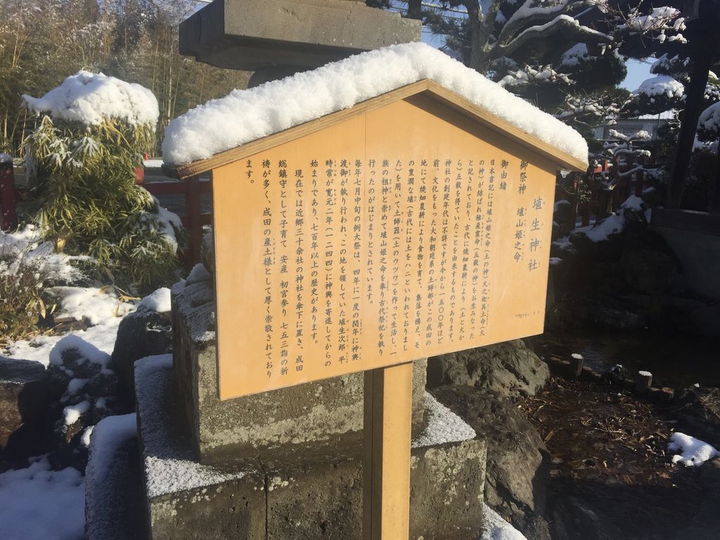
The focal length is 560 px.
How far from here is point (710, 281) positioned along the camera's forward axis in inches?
342

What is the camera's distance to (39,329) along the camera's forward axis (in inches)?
201

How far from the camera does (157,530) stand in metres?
1.86

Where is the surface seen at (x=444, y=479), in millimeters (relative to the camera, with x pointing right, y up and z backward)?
(348, -861, -2279)

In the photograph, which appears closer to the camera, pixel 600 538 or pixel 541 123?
pixel 541 123

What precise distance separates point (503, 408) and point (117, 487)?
221cm

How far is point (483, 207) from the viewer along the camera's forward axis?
5.40 ft

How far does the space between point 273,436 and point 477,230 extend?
1.11m

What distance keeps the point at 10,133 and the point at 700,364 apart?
43.3 feet

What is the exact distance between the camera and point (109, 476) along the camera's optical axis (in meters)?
2.50

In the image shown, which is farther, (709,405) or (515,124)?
(709,405)

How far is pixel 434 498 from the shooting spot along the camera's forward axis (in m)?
2.27

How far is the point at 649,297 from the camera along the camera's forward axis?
27.2 ft

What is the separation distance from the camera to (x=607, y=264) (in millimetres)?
8977

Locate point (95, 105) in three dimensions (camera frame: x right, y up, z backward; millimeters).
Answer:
(-2772, 1724, -5832)

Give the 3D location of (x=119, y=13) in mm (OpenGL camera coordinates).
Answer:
(-10466, 11139, -24141)

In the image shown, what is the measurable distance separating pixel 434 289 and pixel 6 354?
4406 mm

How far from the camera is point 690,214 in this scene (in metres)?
8.93

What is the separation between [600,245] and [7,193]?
834 centimetres

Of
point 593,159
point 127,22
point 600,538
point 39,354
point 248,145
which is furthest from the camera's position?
point 127,22

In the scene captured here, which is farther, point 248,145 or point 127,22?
point 127,22

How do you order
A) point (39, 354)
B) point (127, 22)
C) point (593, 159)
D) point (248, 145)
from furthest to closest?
point (127, 22) → point (593, 159) → point (39, 354) → point (248, 145)

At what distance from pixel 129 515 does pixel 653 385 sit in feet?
16.8
